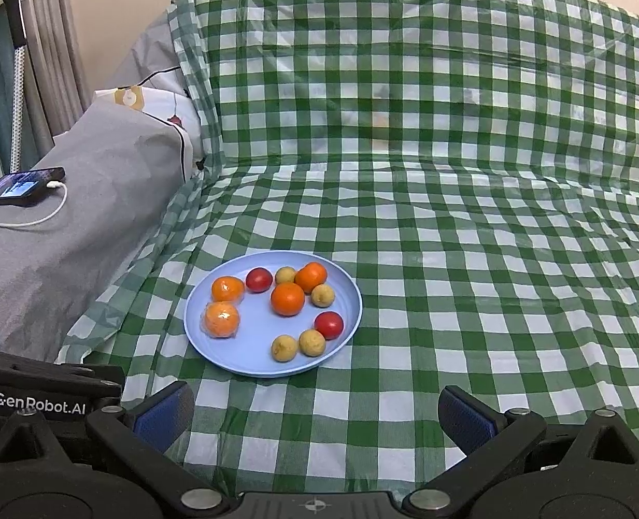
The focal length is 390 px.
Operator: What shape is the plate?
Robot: Round
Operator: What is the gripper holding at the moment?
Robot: Nothing is held in the gripper.
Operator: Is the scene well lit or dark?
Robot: The scene is well lit, with everything easy to see.
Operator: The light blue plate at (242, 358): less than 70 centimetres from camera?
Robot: Yes
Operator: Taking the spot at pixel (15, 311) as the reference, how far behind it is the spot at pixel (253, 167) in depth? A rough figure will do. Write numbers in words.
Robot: Forty-five centimetres
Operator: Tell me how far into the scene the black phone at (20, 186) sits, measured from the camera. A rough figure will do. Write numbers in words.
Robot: Thirty-nine centimetres
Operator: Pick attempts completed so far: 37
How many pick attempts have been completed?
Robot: 37 pick attempts have been completed.
